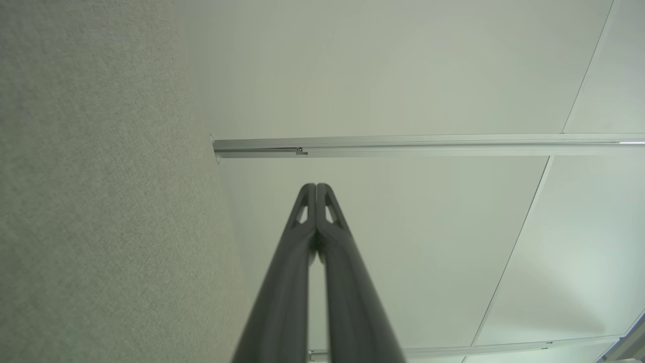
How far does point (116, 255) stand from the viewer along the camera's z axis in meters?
0.186

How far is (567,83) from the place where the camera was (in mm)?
567

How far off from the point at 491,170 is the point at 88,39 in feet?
2.678

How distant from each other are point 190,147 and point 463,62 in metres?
0.575

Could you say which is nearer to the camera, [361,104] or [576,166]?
[361,104]

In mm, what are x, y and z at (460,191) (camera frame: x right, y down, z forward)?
(392, 51, 701)

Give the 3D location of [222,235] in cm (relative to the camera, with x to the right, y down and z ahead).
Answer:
(-16.4, 10.3, 41.1)

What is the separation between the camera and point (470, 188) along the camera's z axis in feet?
2.289

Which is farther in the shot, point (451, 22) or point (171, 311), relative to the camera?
point (451, 22)

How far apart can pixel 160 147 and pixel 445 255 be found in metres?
0.834

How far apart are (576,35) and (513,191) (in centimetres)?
40.6

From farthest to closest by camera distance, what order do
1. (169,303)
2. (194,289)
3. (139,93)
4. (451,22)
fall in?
1. (451,22)
2. (194,289)
3. (169,303)
4. (139,93)

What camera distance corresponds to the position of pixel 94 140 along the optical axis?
17.2 centimetres

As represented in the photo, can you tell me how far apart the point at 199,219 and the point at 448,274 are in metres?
0.822

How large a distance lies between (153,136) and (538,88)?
770 mm

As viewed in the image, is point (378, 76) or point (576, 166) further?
point (576, 166)

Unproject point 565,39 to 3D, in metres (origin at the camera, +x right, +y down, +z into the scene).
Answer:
(0.544, -0.301, 0.529)

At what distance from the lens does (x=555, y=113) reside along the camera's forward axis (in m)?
0.599

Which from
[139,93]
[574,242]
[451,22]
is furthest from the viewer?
[574,242]

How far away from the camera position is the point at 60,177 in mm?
147

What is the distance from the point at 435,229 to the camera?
0.752 metres

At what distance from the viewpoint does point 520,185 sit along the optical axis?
0.696 meters

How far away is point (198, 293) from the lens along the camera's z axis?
1.012 feet
